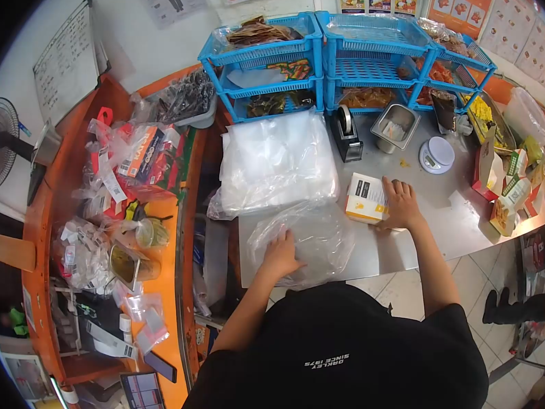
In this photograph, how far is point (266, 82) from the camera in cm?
56.4

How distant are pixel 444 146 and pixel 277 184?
22.48 inches

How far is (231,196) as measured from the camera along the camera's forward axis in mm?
561

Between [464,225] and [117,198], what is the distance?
3.834 feet

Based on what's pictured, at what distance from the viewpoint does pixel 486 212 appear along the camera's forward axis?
444mm

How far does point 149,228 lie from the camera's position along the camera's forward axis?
0.560m

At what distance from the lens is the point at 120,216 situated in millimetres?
695

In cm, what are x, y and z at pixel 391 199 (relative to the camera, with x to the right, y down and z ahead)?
(28.6, -1.4, 45.1)

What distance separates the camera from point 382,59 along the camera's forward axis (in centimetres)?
53.6

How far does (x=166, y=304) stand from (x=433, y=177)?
0.975 meters

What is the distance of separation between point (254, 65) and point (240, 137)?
10.93 inches

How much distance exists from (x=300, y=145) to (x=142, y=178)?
19.15 inches

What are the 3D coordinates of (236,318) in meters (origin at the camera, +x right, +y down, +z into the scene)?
(-0.074, 0.222, 0.368)

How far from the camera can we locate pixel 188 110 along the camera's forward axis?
0.681 metres

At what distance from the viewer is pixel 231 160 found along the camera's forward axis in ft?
1.943

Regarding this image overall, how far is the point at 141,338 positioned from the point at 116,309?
0.589ft

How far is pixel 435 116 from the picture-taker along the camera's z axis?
0.556 m

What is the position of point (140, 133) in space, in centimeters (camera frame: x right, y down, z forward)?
(-43.8, -23.3, 56.9)
